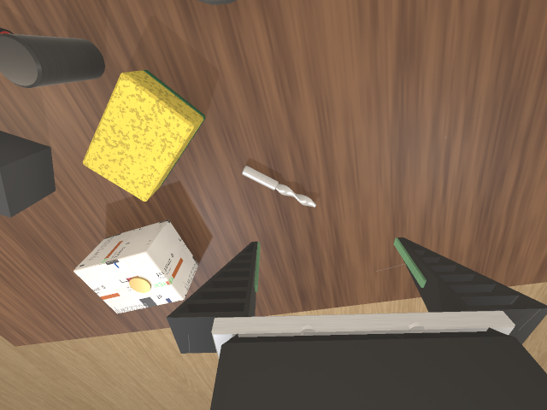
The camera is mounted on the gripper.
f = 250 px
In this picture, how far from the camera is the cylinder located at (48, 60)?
0.157 m.
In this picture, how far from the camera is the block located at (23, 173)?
0.227 m.
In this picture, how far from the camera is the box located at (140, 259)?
0.245 m.
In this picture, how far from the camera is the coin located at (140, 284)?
0.261 m.
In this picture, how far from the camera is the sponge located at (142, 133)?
0.199 m.
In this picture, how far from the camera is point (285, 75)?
0.206 m.
